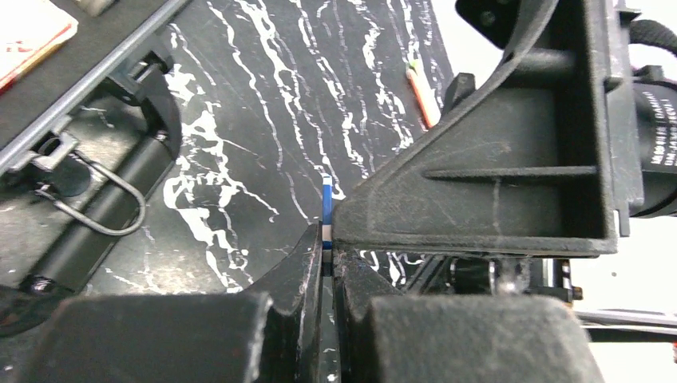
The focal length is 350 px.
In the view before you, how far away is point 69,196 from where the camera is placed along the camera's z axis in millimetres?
163

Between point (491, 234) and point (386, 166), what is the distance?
39 mm

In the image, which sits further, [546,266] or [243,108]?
[546,266]

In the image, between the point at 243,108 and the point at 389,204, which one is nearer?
the point at 389,204

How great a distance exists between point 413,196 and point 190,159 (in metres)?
0.177

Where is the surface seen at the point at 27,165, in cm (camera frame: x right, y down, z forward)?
(-12.2, -1.2, 13.7)

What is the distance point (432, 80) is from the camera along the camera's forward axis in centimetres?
53.0

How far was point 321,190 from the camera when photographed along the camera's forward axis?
1.065 ft

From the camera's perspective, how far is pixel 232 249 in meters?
0.251

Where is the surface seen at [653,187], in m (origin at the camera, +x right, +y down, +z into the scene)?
(0.124, -0.003, 0.131)

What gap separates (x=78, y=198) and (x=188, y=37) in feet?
0.463

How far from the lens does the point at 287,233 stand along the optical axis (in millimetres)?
288

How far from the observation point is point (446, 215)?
110 millimetres

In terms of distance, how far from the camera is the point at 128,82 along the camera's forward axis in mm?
168

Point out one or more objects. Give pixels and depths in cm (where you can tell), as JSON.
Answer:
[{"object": "blue-and-white chip", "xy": [327, 209]}, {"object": "orange-green pen", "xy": [421, 96], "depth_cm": 48.2}]

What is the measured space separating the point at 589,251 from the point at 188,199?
0.218 m

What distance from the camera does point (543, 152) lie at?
4.41 inches

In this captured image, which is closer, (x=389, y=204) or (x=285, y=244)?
(x=389, y=204)
